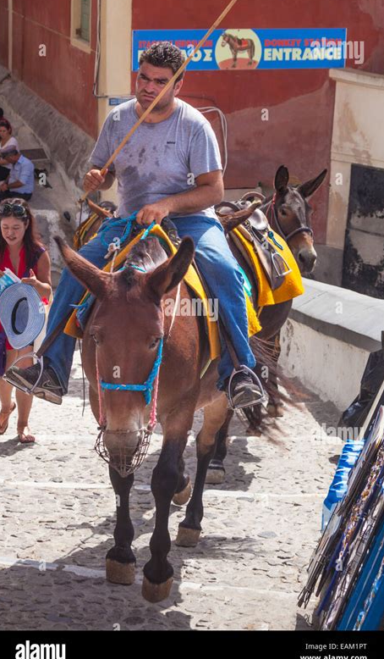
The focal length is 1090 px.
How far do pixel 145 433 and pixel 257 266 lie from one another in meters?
2.87

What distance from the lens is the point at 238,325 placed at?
6.62 m

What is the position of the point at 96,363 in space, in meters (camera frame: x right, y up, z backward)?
(-0.50, -0.18, -5.79)

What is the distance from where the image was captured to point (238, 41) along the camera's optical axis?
18.5m

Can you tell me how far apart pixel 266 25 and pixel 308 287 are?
792 cm

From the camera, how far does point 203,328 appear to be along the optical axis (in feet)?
21.4

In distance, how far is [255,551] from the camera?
7143 millimetres

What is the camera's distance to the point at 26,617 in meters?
5.96

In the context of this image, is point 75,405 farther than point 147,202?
Yes

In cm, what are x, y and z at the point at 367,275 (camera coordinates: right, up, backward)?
(310, 95, -1930)

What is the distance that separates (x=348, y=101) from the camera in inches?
751

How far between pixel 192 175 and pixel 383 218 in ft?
42.2

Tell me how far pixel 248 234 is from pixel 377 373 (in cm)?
157

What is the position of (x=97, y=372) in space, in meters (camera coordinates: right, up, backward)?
(-0.49, -0.22, -5.70)

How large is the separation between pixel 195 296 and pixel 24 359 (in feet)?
9.78

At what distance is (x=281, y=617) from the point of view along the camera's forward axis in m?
6.06

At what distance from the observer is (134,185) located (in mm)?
6775

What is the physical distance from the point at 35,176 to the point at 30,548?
13.5 m

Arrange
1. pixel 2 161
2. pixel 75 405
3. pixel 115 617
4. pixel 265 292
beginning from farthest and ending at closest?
pixel 2 161 → pixel 75 405 → pixel 265 292 → pixel 115 617

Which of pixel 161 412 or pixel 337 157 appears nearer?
pixel 161 412

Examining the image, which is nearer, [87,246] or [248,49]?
[87,246]

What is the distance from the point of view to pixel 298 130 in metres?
19.2

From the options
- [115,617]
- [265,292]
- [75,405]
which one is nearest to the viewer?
[115,617]
